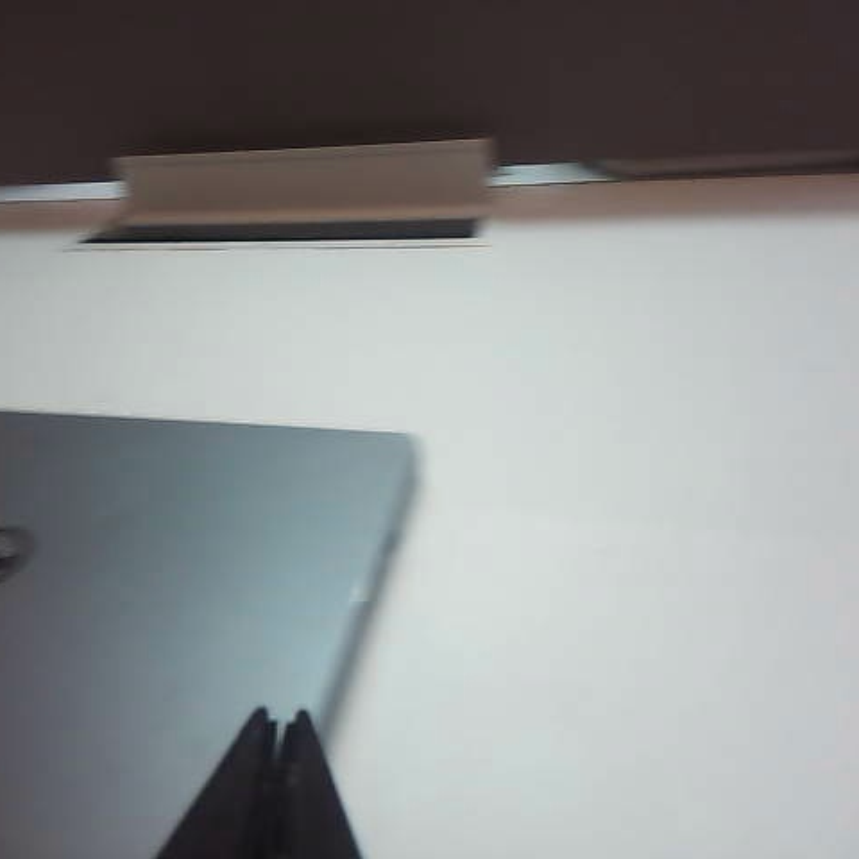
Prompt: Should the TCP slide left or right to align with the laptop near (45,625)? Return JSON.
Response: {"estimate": "left"}

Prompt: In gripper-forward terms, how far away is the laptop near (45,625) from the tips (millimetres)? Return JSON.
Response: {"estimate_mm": 149}

